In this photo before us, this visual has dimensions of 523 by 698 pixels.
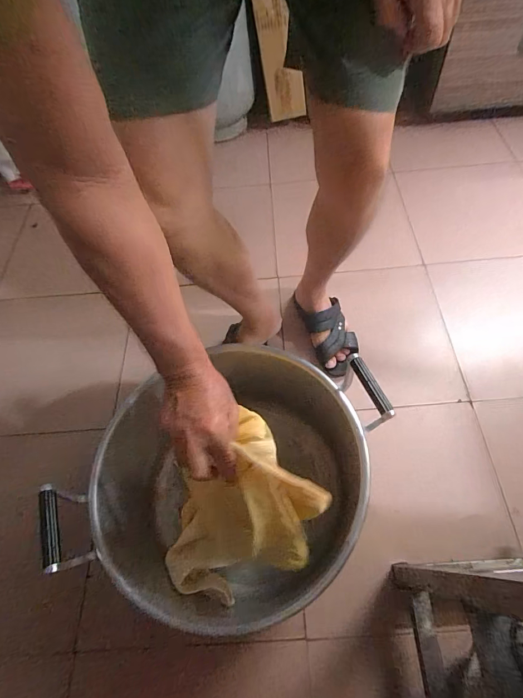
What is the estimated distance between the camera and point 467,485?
0.696m

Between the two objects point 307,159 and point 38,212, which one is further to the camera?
point 307,159

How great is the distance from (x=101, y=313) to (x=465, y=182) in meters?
1.356

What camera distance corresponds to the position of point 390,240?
104.7cm

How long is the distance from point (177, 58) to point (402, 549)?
82.3cm

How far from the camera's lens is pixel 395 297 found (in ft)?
3.158

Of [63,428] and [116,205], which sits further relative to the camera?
[63,428]

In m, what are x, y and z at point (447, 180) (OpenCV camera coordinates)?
(0.677, -0.606, 1.291)

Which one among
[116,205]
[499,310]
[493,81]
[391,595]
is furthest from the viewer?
[493,81]

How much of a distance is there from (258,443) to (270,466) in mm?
174

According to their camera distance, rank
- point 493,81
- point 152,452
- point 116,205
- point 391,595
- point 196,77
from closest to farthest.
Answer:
point 116,205, point 196,77, point 391,595, point 152,452, point 493,81

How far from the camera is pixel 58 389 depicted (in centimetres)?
109.5

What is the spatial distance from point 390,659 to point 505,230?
4.001 feet

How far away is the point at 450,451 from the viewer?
73.3cm

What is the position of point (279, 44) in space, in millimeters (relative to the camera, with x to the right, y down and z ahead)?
(60, -935, 1138)

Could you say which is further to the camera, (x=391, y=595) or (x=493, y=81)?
(x=493, y=81)

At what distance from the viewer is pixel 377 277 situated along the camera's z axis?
3.300ft

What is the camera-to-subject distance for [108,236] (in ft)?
1.105

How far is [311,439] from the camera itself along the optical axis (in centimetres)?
73.1

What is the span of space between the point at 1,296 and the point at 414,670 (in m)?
1.303

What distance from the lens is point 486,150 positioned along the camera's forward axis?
4.064 feet

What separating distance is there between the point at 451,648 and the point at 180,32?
2.889 feet

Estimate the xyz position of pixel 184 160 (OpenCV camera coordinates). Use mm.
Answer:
(-93, -229, 452)
